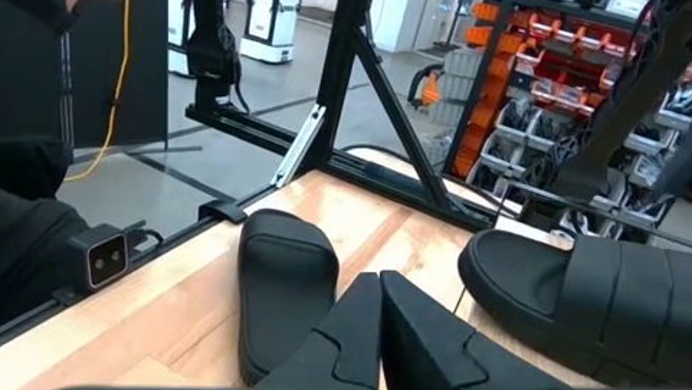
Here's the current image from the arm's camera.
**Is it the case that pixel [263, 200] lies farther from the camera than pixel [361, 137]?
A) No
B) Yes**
A

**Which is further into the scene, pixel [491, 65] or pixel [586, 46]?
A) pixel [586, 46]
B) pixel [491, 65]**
B

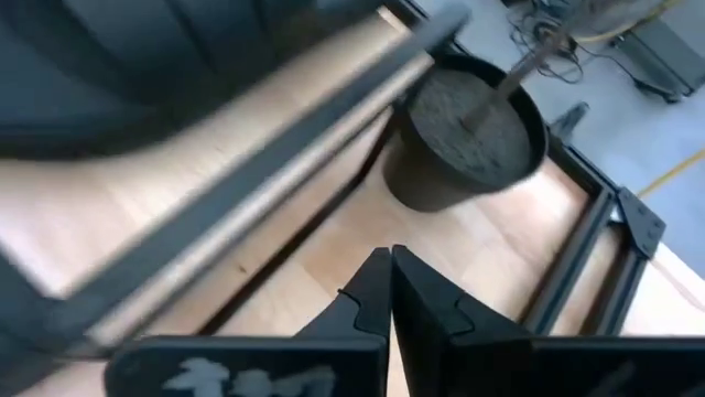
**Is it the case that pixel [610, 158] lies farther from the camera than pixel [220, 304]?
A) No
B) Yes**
B

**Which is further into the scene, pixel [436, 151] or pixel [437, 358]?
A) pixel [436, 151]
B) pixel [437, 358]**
A

